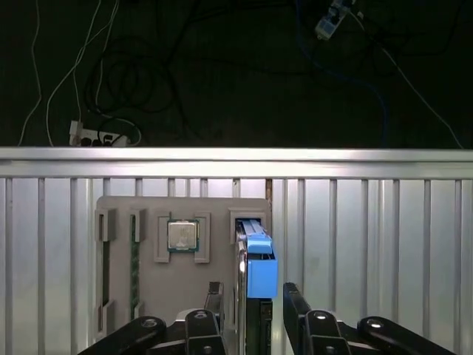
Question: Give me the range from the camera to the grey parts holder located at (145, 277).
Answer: approx. 34.9 cm

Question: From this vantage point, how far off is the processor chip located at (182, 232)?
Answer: approx. 33.7 cm

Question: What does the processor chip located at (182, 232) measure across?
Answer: approx. 3.4 cm

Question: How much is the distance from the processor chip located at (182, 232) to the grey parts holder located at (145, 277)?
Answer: approx. 7.5 cm

